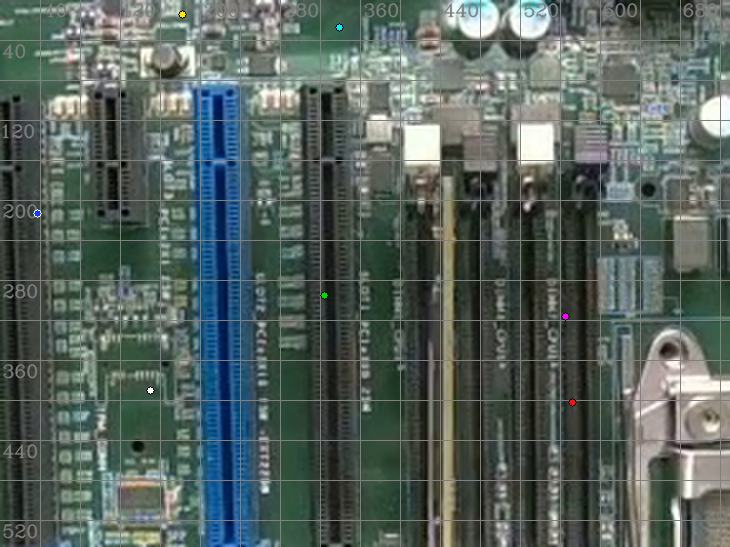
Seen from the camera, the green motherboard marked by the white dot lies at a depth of 203 millimetres.
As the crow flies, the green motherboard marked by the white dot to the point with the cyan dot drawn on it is 82 millimetres.
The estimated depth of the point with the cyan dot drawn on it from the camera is 203 millimetres.
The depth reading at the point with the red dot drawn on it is 198 millimetres.
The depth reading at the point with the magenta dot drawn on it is 198 millimetres.
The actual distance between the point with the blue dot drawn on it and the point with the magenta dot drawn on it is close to 106 millimetres.
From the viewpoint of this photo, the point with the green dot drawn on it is 197 millimetres away.
